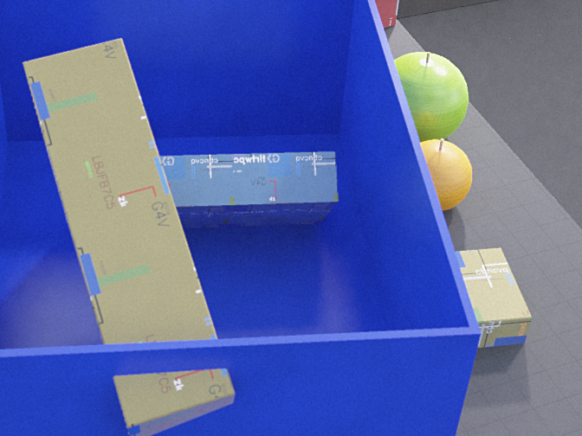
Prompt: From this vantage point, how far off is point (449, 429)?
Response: ~70.1 centimeters

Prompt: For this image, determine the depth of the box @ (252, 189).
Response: ~85.7 centimeters

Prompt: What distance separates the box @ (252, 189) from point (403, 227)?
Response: ~12.1 centimeters

